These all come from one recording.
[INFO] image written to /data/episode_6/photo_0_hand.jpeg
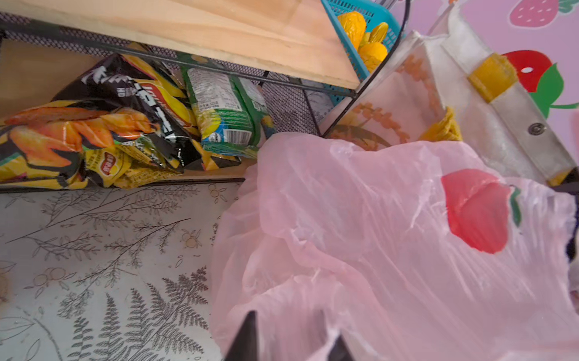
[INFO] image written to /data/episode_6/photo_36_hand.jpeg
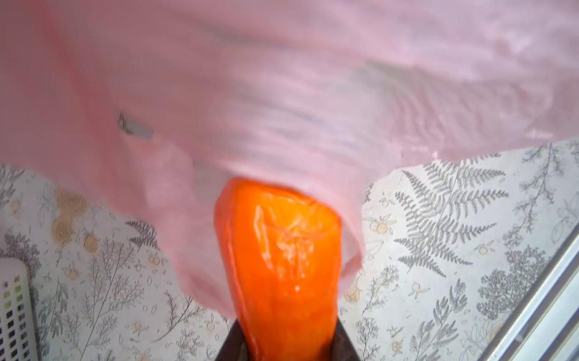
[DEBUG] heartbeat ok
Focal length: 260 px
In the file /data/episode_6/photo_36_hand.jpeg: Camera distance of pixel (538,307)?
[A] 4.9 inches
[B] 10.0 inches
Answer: [B] 10.0 inches
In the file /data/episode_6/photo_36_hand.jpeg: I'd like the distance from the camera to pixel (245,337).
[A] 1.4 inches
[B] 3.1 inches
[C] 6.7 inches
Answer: [B] 3.1 inches
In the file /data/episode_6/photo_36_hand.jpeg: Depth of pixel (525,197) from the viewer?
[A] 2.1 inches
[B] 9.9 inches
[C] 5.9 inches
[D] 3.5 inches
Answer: [B] 9.9 inches
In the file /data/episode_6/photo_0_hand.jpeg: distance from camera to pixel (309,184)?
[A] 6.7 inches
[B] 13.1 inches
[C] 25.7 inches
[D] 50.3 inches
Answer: [A] 6.7 inches
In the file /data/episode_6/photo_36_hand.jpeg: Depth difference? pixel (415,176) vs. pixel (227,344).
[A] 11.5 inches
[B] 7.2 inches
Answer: [B] 7.2 inches
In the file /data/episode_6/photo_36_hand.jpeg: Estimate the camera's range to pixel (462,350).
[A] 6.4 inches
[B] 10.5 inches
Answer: [B] 10.5 inches
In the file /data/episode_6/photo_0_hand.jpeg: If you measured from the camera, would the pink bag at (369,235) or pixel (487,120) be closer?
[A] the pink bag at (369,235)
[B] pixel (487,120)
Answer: [A] the pink bag at (369,235)
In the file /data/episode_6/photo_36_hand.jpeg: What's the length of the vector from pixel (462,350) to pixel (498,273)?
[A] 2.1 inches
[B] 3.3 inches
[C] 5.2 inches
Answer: [B] 3.3 inches
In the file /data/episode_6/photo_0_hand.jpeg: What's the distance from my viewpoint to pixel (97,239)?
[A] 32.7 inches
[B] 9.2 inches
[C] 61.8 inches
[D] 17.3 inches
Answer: [B] 9.2 inches
